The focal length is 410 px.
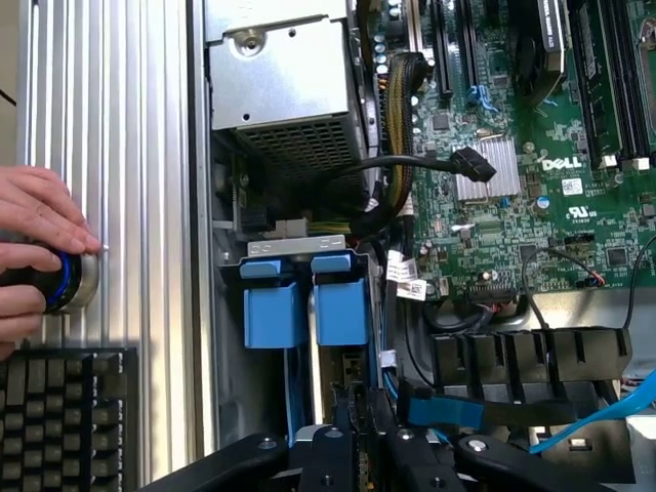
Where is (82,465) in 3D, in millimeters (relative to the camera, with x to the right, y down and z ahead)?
(-193, 170, 315)

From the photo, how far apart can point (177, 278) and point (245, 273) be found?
20.9 cm

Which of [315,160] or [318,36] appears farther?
[315,160]

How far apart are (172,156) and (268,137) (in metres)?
0.220

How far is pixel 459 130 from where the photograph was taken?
0.310 meters

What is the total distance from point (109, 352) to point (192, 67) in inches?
10.16

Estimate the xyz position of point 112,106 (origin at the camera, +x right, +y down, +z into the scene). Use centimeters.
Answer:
(-21.1, -14.2, 39.3)

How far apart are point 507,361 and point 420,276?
0.322ft

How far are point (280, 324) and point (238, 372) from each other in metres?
0.041

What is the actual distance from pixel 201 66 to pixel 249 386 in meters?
0.158

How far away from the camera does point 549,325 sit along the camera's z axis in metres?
0.299

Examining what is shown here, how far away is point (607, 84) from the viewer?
0.270 m

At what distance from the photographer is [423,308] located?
304 mm

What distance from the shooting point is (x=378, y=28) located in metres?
0.327

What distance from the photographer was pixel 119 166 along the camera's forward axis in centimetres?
38.3

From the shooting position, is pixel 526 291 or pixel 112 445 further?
pixel 112 445

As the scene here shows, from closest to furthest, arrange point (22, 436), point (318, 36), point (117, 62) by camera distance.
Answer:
point (318, 36) → point (22, 436) → point (117, 62)

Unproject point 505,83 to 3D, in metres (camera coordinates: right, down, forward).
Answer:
(0.138, -0.129, 0.309)

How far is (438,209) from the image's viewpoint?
1.004 feet

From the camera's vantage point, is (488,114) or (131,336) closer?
(488,114)

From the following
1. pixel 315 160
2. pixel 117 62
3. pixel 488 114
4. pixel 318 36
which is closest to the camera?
pixel 318 36

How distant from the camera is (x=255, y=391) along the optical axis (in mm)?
215

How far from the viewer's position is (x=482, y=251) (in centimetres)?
29.8
